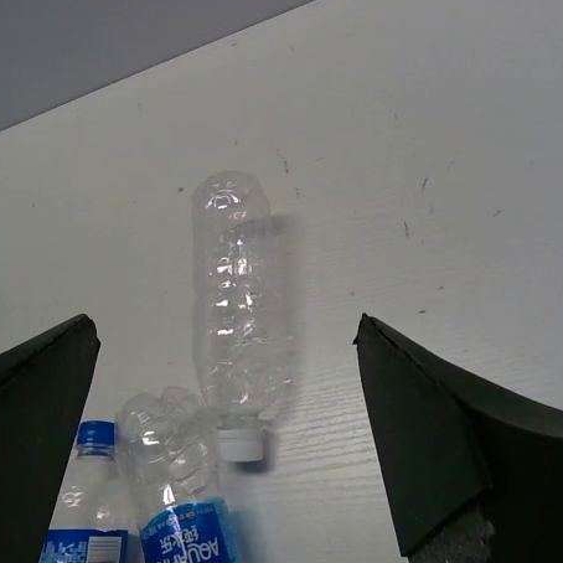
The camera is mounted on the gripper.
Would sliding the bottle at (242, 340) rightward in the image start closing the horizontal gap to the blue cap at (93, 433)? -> no
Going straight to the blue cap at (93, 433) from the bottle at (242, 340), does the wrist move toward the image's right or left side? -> left
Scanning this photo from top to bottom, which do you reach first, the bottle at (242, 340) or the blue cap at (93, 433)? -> the bottle
